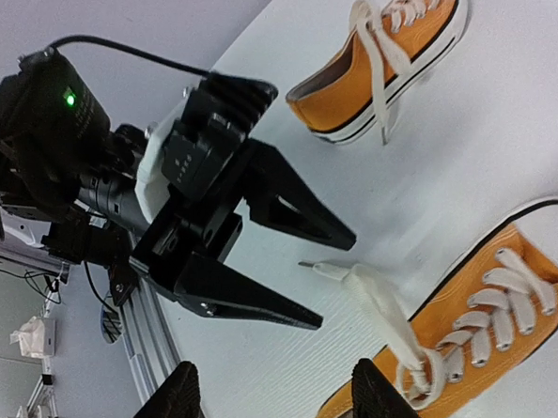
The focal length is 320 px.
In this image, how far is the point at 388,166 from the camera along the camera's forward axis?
11.05 inches

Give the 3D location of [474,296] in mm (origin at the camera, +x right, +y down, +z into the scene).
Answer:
(118, 52, 166)

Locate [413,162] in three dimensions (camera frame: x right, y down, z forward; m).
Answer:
(0.118, -0.040, 0.266)

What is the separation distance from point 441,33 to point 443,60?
0.029 m

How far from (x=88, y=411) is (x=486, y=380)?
0.625m

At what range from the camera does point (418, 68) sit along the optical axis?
0.275 metres

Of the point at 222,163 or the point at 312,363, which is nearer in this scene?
the point at 222,163

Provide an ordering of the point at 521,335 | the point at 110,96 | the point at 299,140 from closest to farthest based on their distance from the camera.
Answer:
the point at 521,335
the point at 299,140
the point at 110,96

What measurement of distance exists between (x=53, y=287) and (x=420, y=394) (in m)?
0.830

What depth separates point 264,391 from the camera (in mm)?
278

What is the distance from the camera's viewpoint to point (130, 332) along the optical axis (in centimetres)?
42.4

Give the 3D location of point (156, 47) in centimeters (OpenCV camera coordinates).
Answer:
(-22.0, -29.1, 50.5)

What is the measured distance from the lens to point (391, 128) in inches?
11.46

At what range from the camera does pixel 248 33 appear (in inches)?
20.94

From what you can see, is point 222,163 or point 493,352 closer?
point 222,163

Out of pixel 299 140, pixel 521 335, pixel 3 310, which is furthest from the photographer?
pixel 3 310

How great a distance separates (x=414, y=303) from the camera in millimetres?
227

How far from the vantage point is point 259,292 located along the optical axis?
158 mm

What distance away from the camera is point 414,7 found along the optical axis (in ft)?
0.846

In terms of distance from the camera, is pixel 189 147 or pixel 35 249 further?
pixel 35 249

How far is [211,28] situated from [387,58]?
39.8cm

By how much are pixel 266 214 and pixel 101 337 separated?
17.93 inches

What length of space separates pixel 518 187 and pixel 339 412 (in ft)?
0.683
